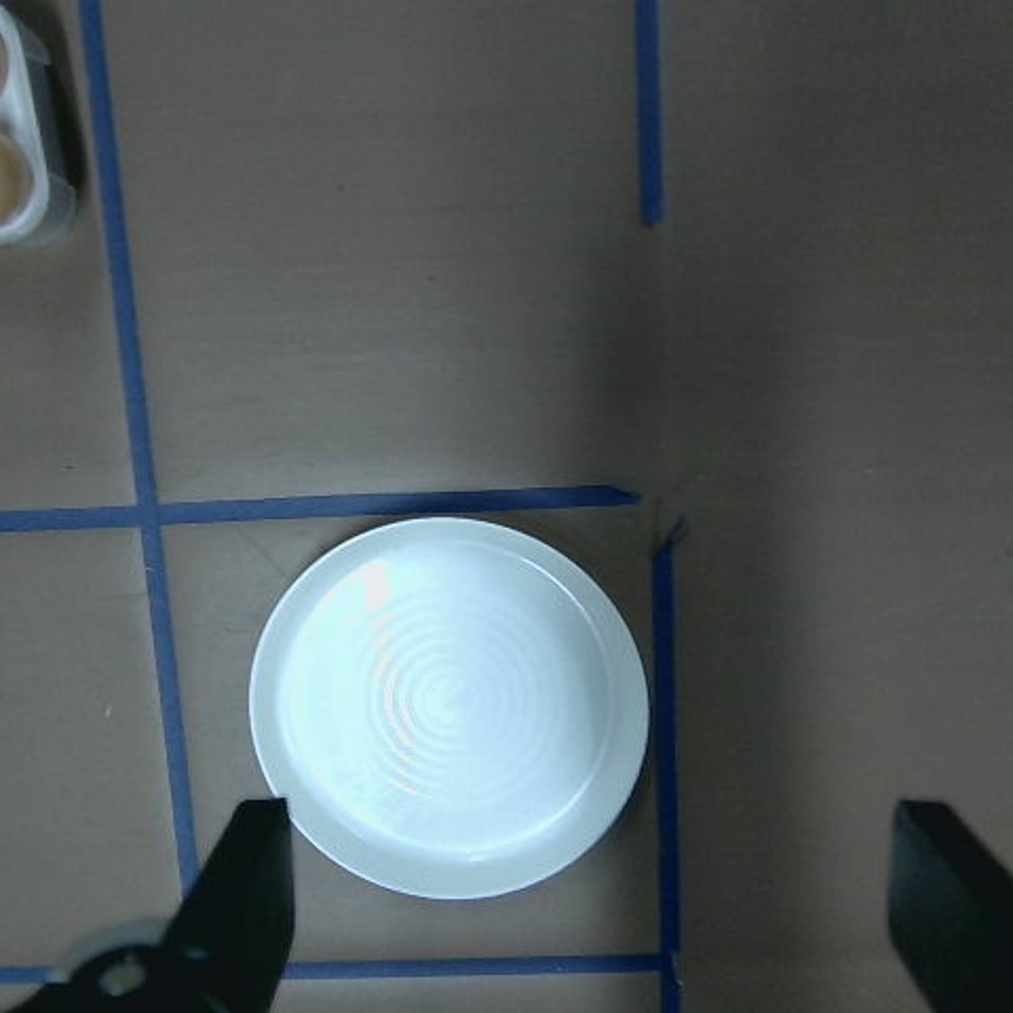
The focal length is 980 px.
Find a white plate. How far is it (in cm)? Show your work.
Position in the image: (448, 691)
Edges: (252, 708), (646, 708)
Size in the image = 646 - 252 = 394 px
Actual size ≈ 18.3 cm
Distance = focal length * actual size / size in the image = 980 * 18.3 / 394 = 45.5 cm
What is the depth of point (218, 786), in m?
0.477
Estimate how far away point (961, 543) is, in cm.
44.4
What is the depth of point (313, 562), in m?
0.456
